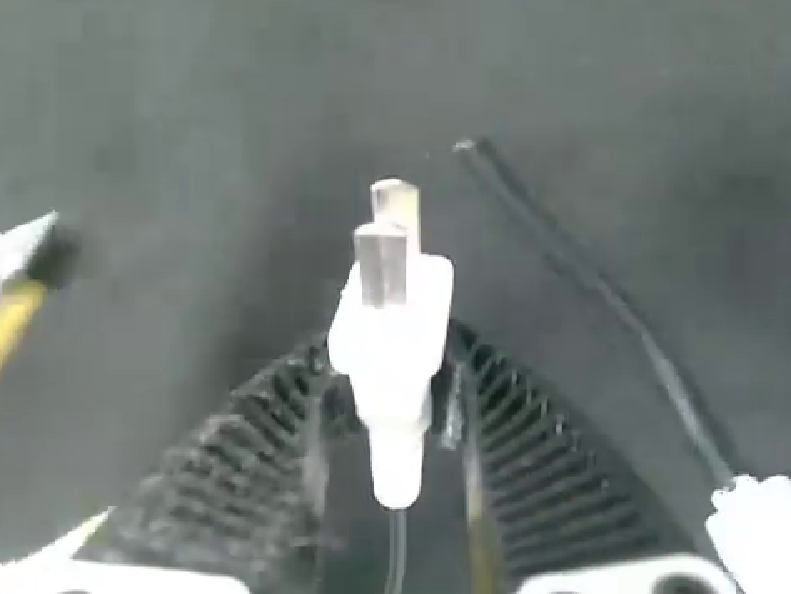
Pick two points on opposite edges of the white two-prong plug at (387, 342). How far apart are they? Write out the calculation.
True span ≈ 1.7 cm
Endpoints: (331, 333), (443, 352)
Span in the image = √((443 - 331)² + (352 - 333)²) = 114 px
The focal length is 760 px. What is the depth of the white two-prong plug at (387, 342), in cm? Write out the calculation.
Distance = focal length · true span / span in the image = 760 · 1.7 / 114 = 11.3 cm
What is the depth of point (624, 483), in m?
0.090
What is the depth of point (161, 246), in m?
0.232
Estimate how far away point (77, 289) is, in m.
0.238
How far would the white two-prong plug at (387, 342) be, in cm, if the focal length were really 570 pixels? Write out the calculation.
Distance = focal length · true span / span in the image = 570 · 1.7 / 114 = 8.5 cm
